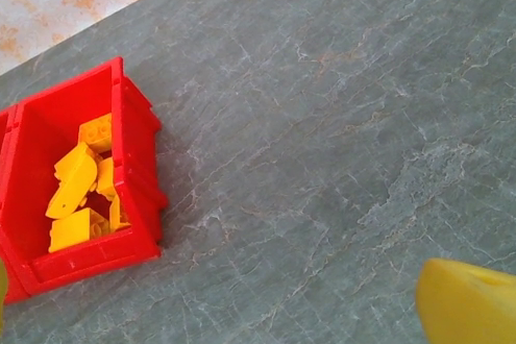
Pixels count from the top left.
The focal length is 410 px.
| side shift to align with the tray near <67, 267> (cm; positive means right) | -11.3 |
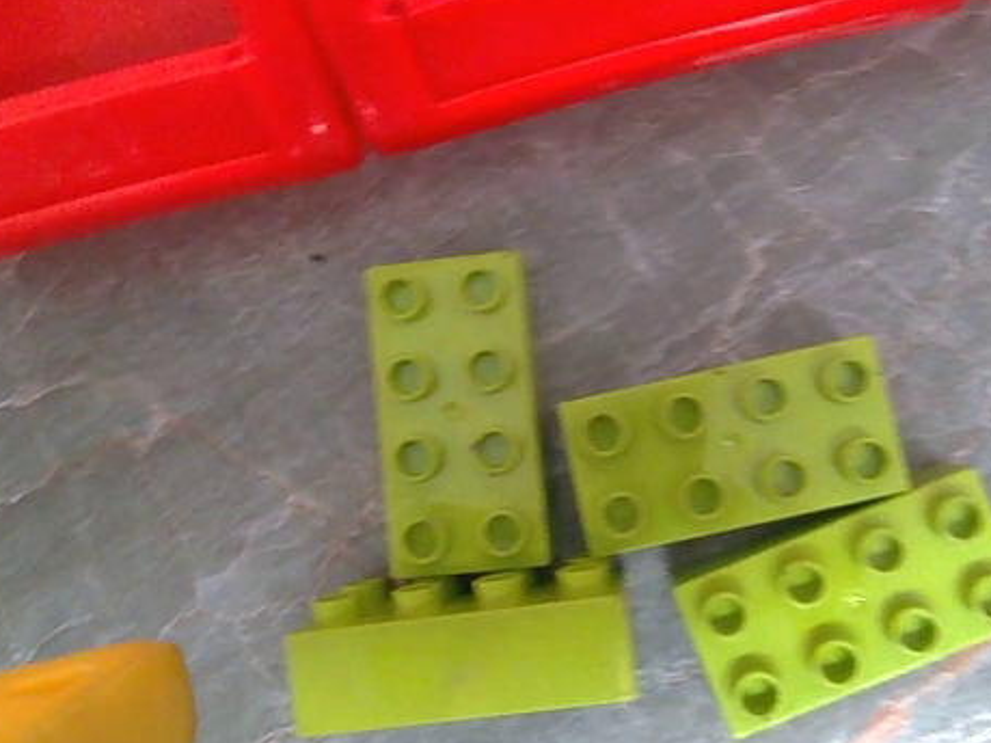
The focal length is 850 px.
| side shift to align with the green bricks (cm; count right as positive) | 2.7 |
